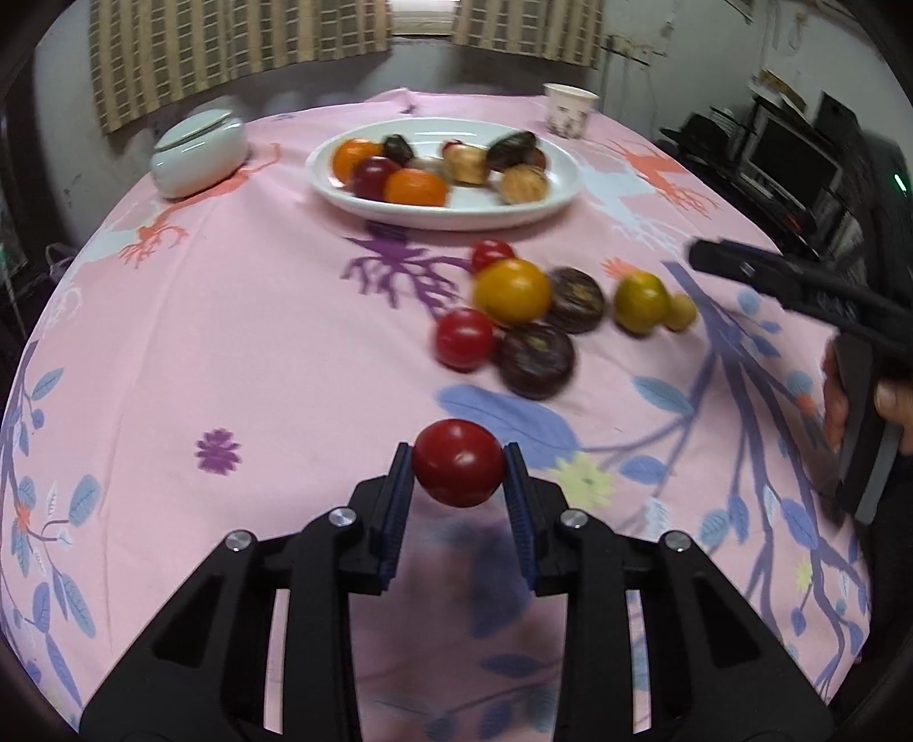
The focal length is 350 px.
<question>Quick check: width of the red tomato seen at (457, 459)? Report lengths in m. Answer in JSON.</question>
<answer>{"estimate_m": 0.030}</answer>
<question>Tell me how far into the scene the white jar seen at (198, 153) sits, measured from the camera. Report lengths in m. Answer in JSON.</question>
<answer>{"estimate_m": 0.263}</answer>
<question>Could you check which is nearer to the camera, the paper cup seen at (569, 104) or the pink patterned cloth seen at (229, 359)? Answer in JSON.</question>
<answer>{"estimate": "pink patterned cloth"}</answer>
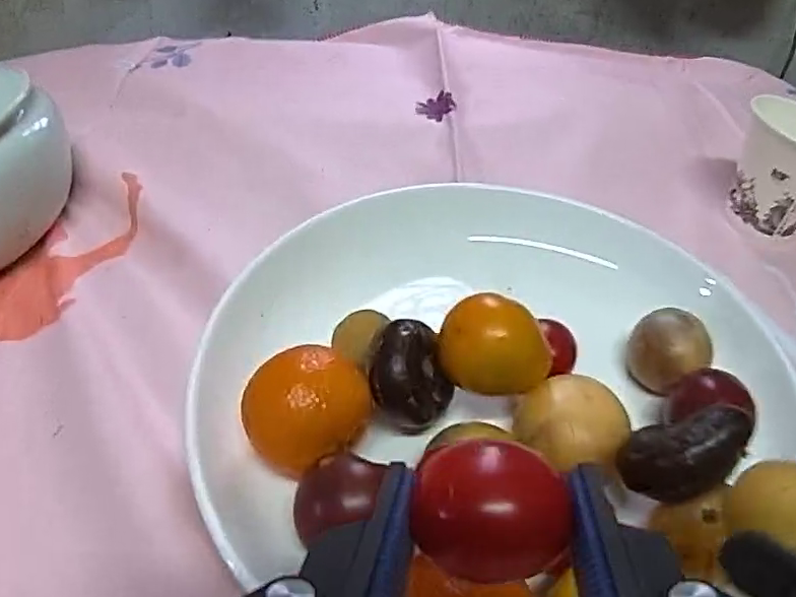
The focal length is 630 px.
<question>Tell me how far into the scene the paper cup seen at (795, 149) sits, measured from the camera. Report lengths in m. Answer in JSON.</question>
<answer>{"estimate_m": 0.331}</answer>
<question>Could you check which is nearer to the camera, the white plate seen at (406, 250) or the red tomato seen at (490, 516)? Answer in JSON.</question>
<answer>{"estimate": "red tomato"}</answer>
